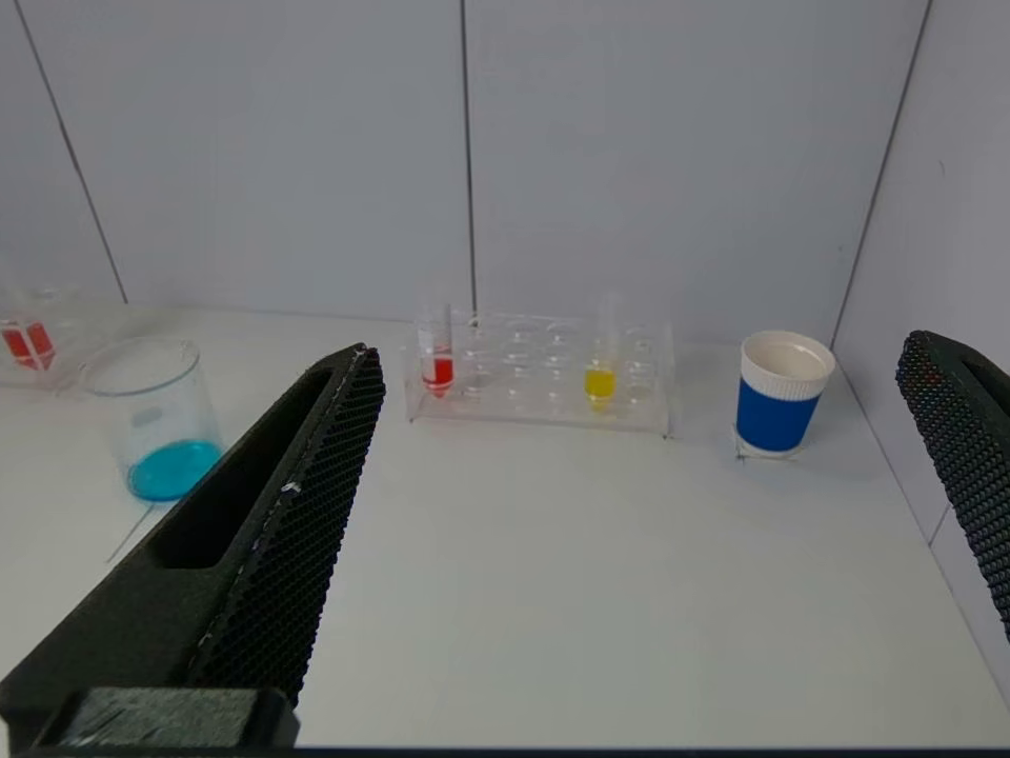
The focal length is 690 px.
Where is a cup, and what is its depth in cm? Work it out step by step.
Position in the image: (786, 359)
Edge pixels: (779, 456), (791, 331)
Span in the image = sqrt((791 - 779)^2 + (456 - 331)^2) = 126 px
Actual span: about 10.8 cm
Depth = focal length * actual span / span in the image = 690 * 10.8 / 126 = 59.1 cm
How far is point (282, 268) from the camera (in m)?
0.740
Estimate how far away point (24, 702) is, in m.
0.062
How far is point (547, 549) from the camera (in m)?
0.494
